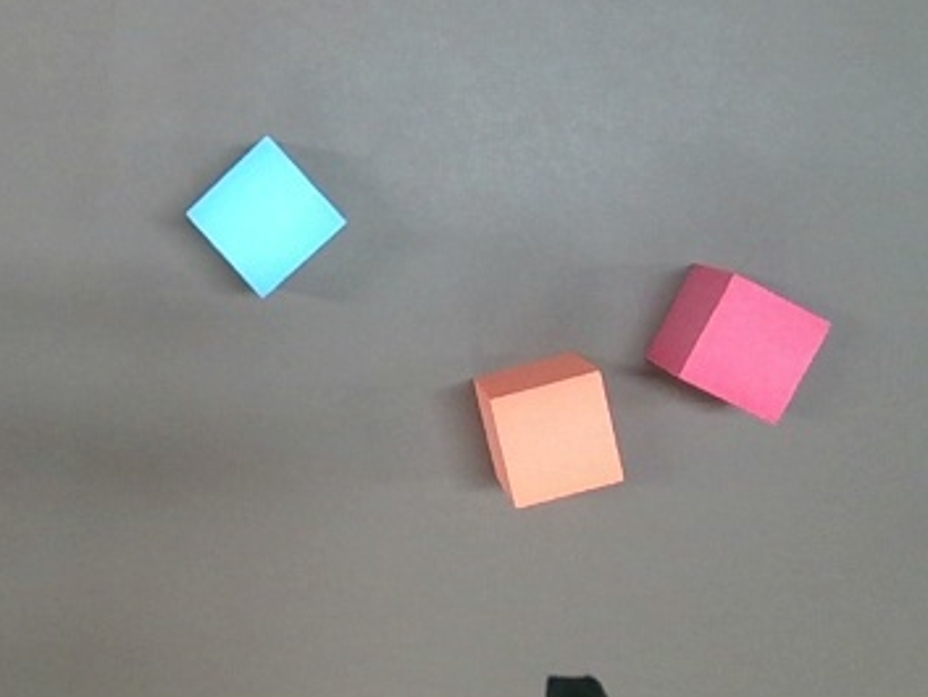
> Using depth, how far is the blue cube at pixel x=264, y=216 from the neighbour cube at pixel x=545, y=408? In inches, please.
Roughly 7.0 inches.
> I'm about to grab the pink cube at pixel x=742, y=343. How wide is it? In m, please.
I'd estimate 0.077 metres.
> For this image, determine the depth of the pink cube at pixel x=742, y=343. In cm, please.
Roughly 53.6 centimetres.
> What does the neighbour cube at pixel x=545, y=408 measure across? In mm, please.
64 millimetres or so.
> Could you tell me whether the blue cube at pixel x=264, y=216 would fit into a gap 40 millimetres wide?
no
